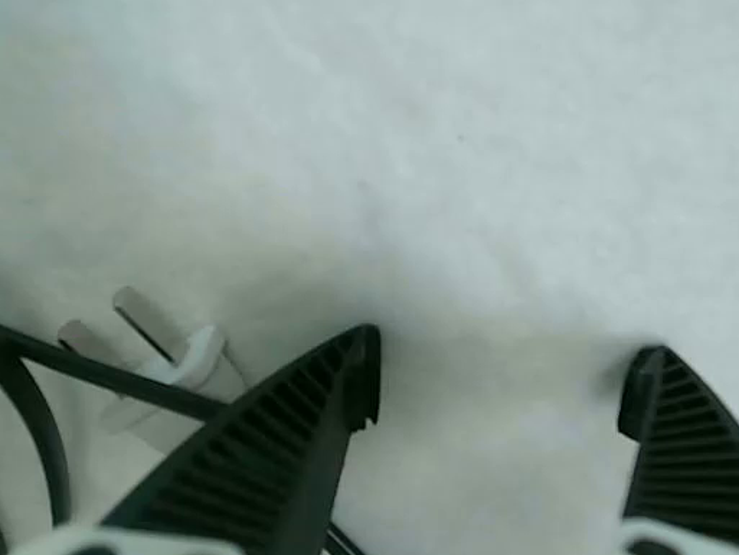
Give me the range from the camera to the white two-prong plug at (159, 353).
Answer: 15.4 cm.
Measure the spot at pixel (503, 382) to the white two-prong plug at (159, 353), straight line.
Answer: 7.9 cm.
Along the viewing direction, how far away is the spot at pixel (332, 120)?
Answer: 12.8 cm.
Which of the two, the spot at pixel (105, 18) or the spot at pixel (301, 339), is further from the camera?
Answer: The spot at pixel (301, 339).
If you measured straight from the spot at pixel (105, 18) to the spot at pixel (79, 201) with a ruler, what would you get?
Answer: 3.9 cm.
The spot at pixel (503, 382) vs the spot at pixel (656, 371): is the first one nearer the camera? Return a boolean.
Answer: False
What's the length of the vector from the spot at pixel (656, 371) to the spot at pixel (332, 120)?
Answer: 7.7 cm.
